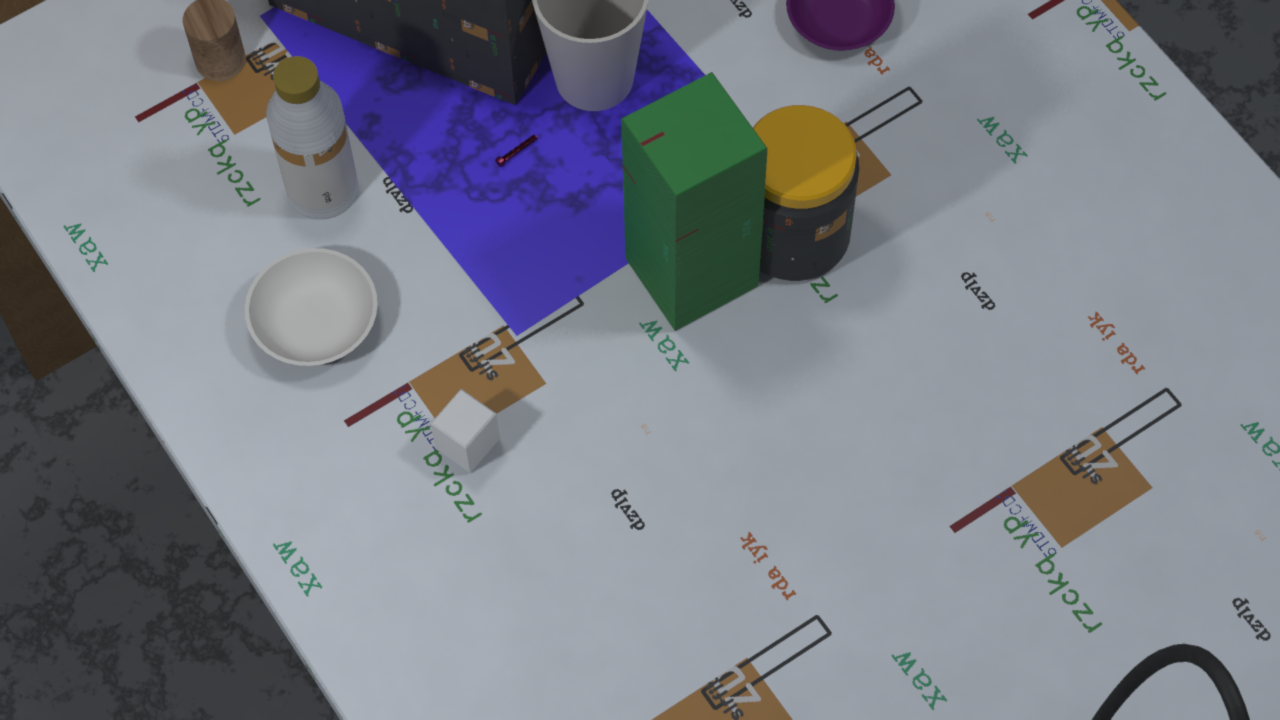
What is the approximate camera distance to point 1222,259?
5.948 ft

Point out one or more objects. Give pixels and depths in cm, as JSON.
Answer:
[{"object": "bowl", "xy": [311, 306], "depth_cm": 179.8}, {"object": "cylinder", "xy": [214, 39], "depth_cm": 183.9}]

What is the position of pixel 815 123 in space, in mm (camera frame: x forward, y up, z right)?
(1731, 161, 119)

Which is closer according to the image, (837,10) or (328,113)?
(328,113)

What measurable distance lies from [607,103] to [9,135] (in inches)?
17.28

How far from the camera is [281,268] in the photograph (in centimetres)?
179.6

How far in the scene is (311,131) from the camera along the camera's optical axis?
5.693 feet

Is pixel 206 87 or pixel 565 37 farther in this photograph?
pixel 206 87

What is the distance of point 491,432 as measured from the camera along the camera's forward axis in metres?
1.73

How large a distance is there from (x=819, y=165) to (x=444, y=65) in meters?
0.32

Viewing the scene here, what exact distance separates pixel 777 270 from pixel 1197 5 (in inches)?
53.48

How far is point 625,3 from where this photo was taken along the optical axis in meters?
1.84

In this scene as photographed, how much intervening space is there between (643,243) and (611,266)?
0.07m

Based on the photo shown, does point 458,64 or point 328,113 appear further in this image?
point 458,64

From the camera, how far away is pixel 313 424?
69.37 inches

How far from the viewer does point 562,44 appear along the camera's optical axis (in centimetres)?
178.3

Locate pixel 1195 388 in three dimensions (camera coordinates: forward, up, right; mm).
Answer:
(1768, -20, 385)

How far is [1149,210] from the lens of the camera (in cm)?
183.1
